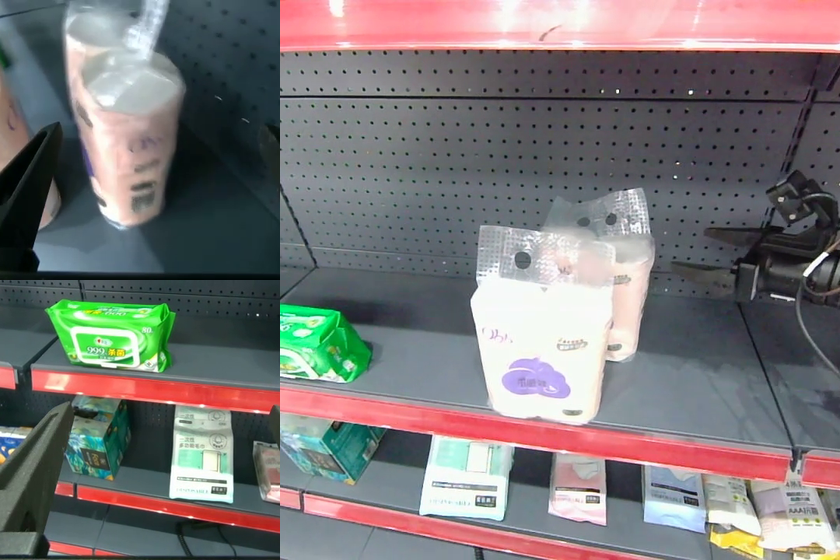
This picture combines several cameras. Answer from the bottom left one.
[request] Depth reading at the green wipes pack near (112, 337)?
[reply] approximately 399 mm
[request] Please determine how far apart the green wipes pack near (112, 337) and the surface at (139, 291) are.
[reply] approximately 279 mm
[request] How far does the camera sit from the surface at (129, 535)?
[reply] approximately 921 mm
